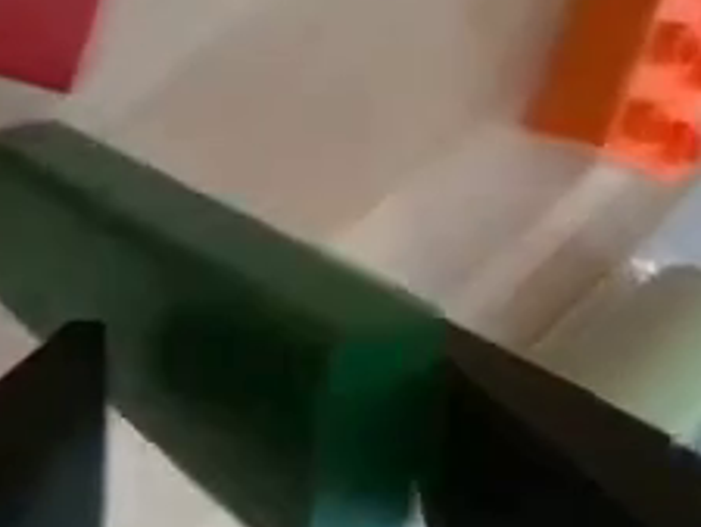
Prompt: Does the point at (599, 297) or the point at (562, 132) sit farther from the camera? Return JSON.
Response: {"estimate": "point at (599, 297)"}

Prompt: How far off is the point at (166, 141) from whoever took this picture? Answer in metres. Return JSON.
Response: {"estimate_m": 0.160}

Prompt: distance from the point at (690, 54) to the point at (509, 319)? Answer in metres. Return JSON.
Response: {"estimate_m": 0.067}

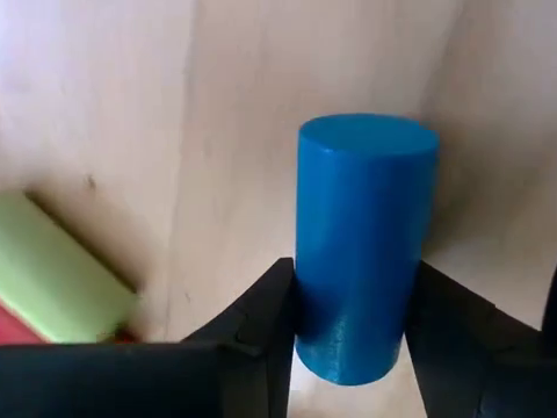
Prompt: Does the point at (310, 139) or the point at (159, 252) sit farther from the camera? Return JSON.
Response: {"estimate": "point at (159, 252)"}

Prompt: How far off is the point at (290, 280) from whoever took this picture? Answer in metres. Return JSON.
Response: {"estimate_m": 0.090}

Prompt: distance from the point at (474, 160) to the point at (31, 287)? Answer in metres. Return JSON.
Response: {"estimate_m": 0.147}

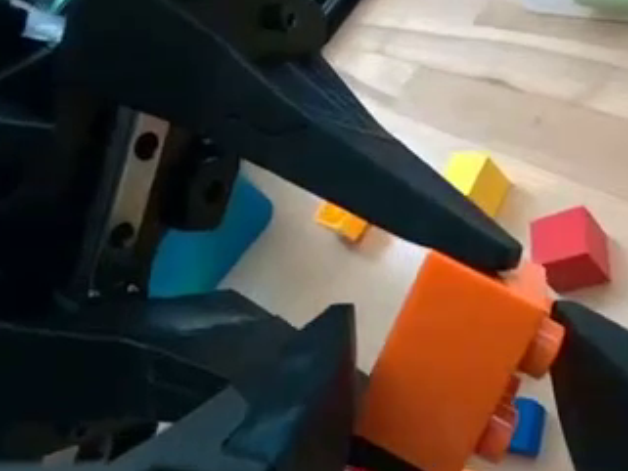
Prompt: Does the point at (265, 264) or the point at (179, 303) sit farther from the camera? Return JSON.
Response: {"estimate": "point at (265, 264)"}

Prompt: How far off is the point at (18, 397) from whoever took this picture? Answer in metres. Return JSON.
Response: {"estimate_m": 0.125}

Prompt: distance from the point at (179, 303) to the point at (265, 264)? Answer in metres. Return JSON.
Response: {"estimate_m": 0.392}

